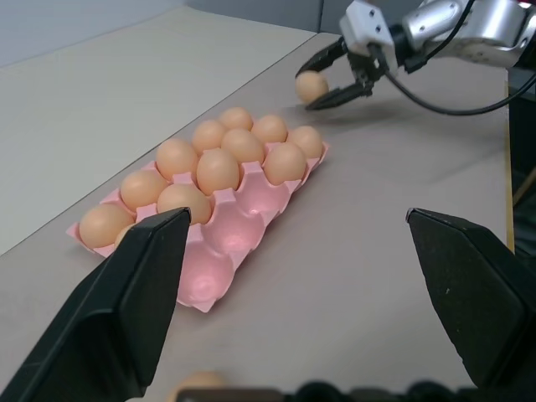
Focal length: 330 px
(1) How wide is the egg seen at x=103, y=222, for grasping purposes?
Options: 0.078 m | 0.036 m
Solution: 0.036 m
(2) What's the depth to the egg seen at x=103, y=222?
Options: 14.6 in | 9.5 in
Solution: 9.5 in
